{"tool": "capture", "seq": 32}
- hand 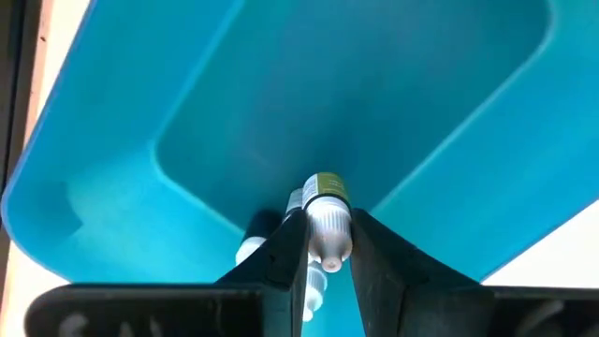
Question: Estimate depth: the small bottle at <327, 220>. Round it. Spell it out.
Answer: Ten centimetres.

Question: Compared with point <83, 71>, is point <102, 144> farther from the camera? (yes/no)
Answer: Yes.

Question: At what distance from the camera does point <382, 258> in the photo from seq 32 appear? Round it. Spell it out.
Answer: Seven centimetres.

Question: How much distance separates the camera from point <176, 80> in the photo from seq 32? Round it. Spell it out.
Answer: Fourteen centimetres.

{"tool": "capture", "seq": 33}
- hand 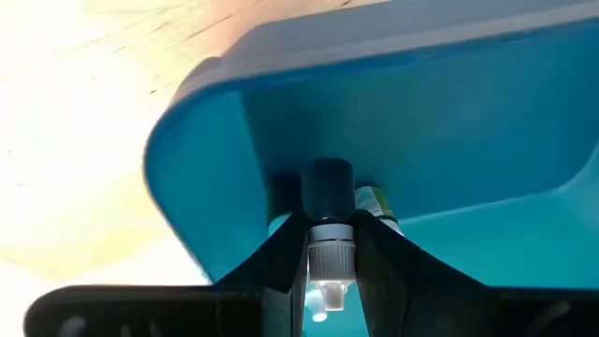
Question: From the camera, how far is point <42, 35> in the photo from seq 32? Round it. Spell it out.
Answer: Fourteen centimetres.

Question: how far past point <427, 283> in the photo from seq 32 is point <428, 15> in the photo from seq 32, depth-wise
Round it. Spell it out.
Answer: Seven centimetres.

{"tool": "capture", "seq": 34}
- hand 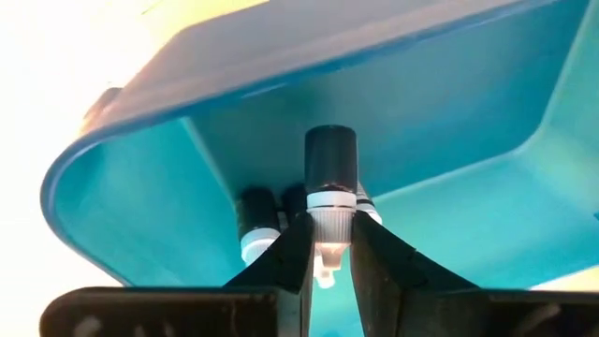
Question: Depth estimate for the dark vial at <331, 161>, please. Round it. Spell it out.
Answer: Eleven centimetres.

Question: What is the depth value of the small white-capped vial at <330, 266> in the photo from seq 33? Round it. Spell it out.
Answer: Nine centimetres.

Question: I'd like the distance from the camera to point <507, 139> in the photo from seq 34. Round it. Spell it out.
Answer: Seventeen centimetres.

